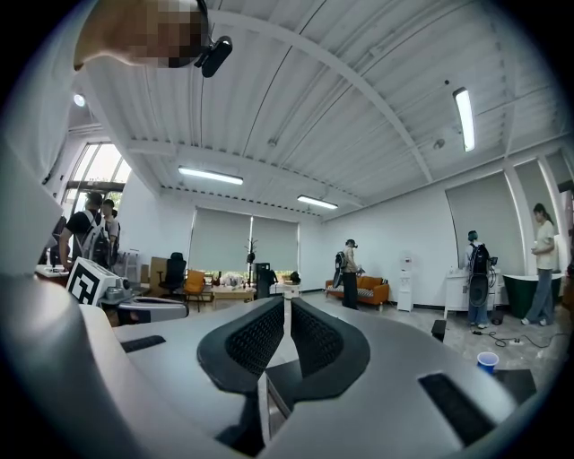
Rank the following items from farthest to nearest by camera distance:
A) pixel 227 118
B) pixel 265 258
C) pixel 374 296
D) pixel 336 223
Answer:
pixel 336 223, pixel 265 258, pixel 374 296, pixel 227 118

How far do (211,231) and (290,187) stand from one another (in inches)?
100.63

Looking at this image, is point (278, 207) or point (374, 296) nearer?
point (374, 296)

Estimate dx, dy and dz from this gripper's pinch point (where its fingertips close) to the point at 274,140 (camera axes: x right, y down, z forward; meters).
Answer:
(-0.197, -1.424, 1.728)

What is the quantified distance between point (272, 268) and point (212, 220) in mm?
2395

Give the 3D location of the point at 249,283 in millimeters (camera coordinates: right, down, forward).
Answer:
(-1049, 1454, 3484)

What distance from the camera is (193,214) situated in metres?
3.389

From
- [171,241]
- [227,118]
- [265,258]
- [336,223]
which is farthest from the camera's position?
[336,223]

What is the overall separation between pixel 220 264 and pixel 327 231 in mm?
3879

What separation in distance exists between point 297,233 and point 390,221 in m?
3.048

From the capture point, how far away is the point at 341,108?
1245 mm

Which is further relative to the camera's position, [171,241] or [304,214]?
[304,214]

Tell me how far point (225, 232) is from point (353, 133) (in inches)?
152.48

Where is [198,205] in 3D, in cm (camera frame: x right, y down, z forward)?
(-259.8, -71.7, 348.9)

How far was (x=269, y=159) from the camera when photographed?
7.387 feet

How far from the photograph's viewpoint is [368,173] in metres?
2.476

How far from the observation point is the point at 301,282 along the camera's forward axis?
4.611m

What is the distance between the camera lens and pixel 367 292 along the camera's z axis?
2760mm

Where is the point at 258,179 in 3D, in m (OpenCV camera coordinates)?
(-0.667, -1.145, 2.918)

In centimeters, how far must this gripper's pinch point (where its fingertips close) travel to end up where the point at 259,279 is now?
370.0

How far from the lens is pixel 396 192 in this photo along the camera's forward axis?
2.774 metres

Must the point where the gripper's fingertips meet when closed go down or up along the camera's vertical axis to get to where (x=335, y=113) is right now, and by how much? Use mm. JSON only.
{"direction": "up", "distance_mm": 1513}

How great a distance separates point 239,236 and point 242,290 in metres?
1.739

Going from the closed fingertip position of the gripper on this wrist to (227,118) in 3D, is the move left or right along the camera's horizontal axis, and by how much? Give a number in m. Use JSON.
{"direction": "left", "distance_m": 0.800}

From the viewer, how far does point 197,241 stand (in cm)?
341.1

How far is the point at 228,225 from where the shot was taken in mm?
3889

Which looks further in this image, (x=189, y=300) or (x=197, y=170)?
(x=189, y=300)
